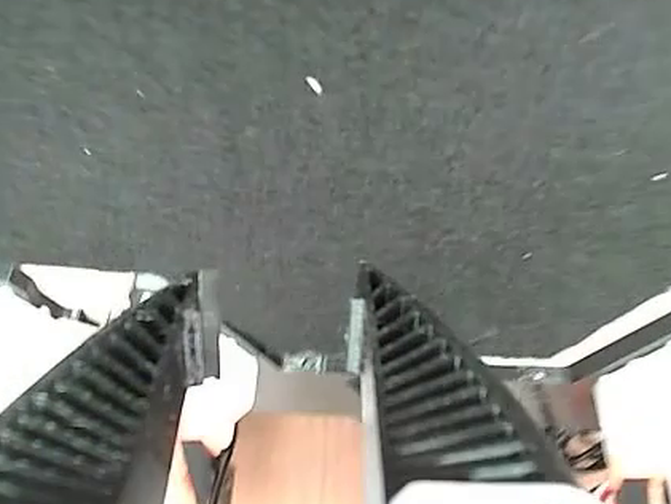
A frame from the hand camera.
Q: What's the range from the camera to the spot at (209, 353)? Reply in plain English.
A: The estimated depth of the spot at (209, 353) from the camera is 128 millimetres.
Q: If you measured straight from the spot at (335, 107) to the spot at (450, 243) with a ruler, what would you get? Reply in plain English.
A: The estimated distance from the spot at (450, 243) to the spot at (335, 107) is 50 millimetres.
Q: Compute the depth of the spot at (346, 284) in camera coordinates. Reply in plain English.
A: The z-distance from the camera to the spot at (346, 284) is 209 millimetres.
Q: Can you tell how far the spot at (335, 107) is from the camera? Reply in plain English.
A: Seen from the camera, the spot at (335, 107) lies at a depth of 159 millimetres.
